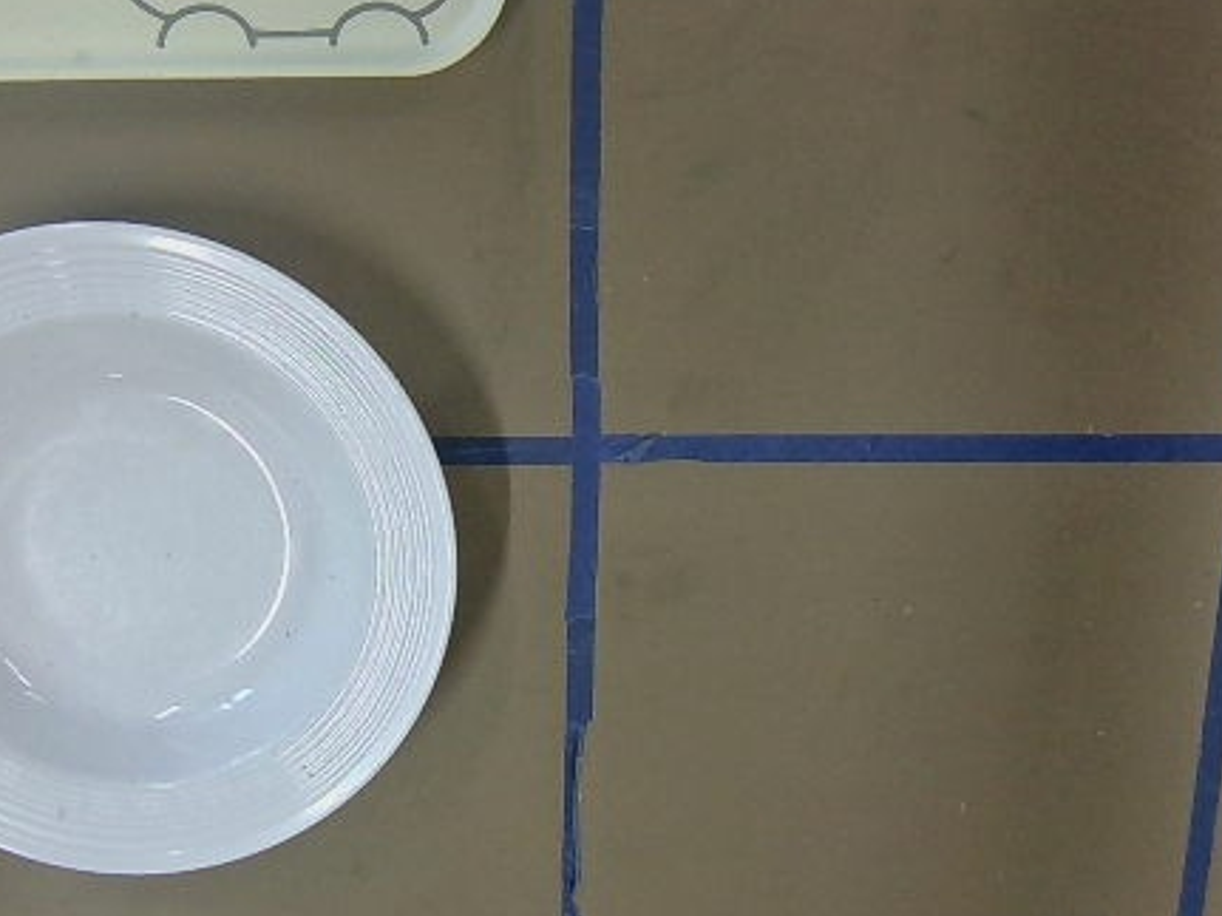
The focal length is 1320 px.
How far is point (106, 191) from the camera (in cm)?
44.1
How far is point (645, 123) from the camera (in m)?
0.44
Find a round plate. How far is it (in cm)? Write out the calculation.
Location: (117, 526)
Edges: (116, 225), (116, 872)
Size in pixels = 872 - 225 = 647 px
Real size: about 22.2 cm
Distance from the camera = focal length * real size / size in pixels = 1320 * 22.2 / 647 = 45.3 cm
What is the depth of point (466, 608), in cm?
47.6
